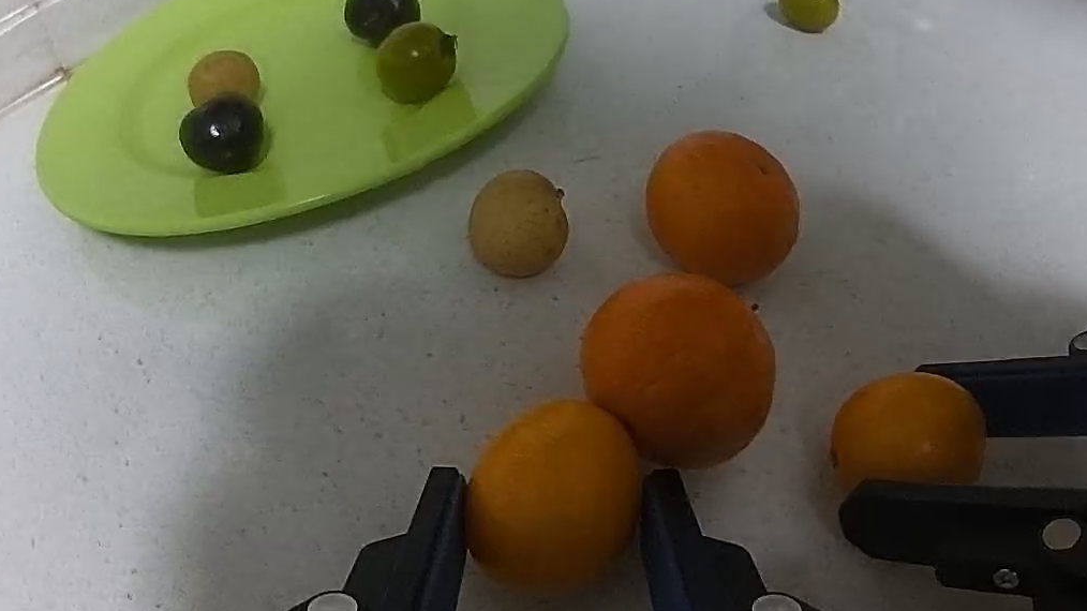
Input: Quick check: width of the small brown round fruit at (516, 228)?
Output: 1.0 inches
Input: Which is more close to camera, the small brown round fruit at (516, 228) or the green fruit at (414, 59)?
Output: The small brown round fruit
